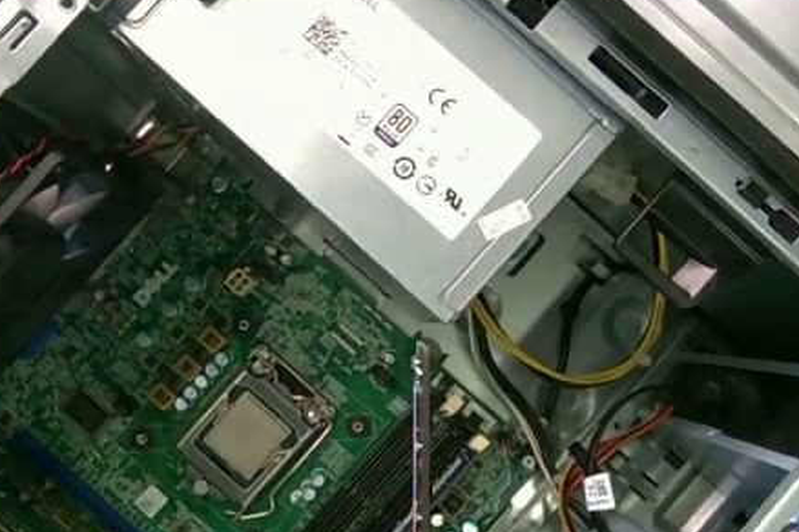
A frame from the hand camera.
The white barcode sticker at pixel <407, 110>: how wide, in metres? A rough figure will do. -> 0.04 m.
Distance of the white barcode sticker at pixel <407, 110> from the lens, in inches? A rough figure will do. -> 9 in.
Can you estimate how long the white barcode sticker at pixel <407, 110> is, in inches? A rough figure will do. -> 3 in.
